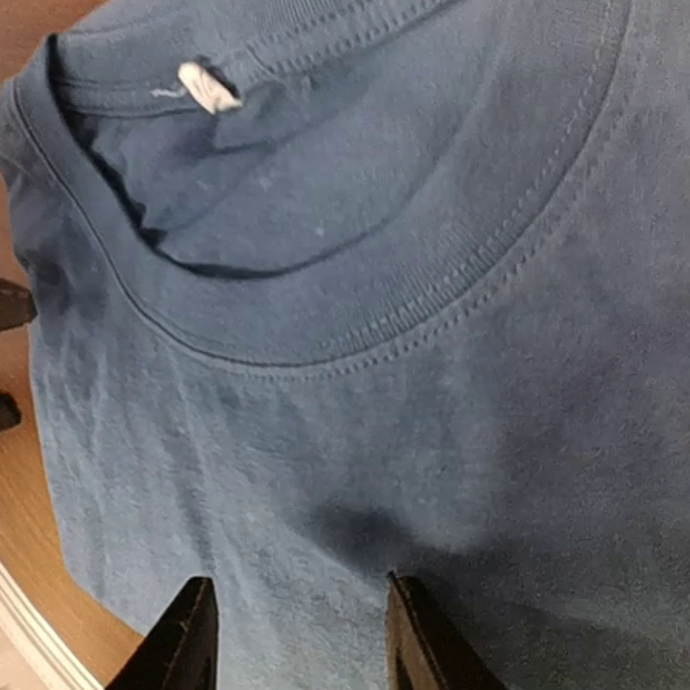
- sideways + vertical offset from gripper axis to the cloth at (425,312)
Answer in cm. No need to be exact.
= 2 to the right / 5 up
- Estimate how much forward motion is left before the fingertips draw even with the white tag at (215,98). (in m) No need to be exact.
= 0.06
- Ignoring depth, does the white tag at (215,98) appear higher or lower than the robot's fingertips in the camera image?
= higher
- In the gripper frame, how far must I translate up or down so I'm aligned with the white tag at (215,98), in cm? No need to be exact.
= 9 up
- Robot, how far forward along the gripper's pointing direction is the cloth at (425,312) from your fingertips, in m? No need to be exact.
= 0.02
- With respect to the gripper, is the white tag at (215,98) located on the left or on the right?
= left
